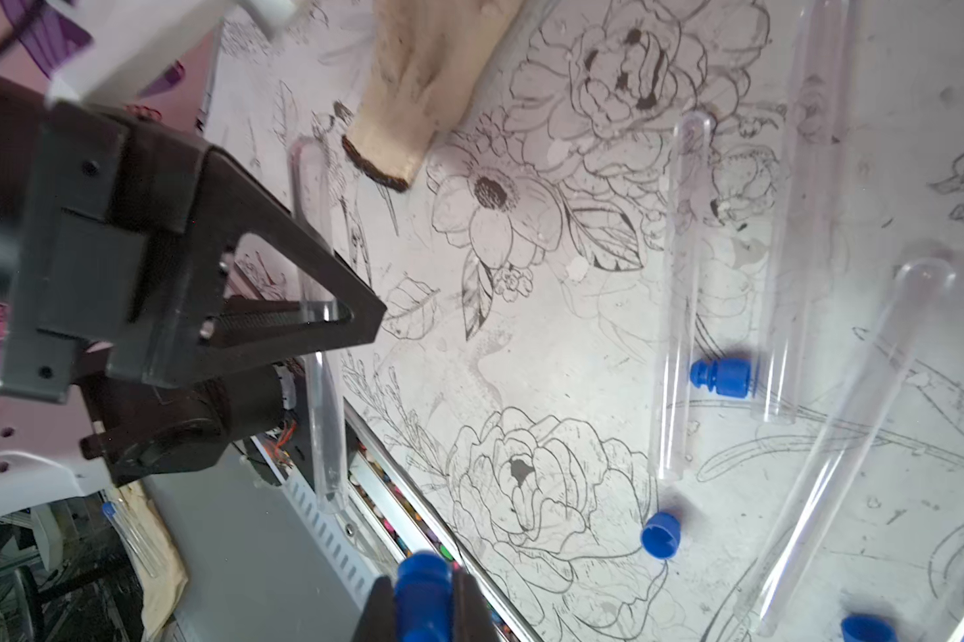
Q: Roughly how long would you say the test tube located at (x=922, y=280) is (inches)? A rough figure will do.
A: about 6 inches
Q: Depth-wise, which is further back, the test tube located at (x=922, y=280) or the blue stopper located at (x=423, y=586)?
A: the test tube
